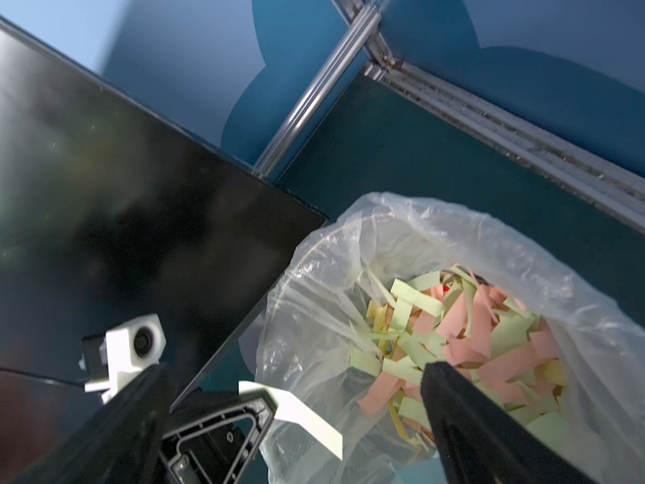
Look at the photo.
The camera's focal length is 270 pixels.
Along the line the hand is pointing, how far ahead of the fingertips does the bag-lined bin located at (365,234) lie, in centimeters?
About 13 cm
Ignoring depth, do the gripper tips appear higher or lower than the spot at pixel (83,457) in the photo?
Higher
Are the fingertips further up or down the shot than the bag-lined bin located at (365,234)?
Down
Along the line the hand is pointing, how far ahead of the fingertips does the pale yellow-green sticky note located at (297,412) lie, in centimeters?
About 5 cm
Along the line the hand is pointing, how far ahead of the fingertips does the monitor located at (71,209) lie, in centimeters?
About 14 cm
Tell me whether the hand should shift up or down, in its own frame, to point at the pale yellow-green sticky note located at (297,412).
Down
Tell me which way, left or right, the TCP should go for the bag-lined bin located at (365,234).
Right
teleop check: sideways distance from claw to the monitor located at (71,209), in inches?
Left: 7 in
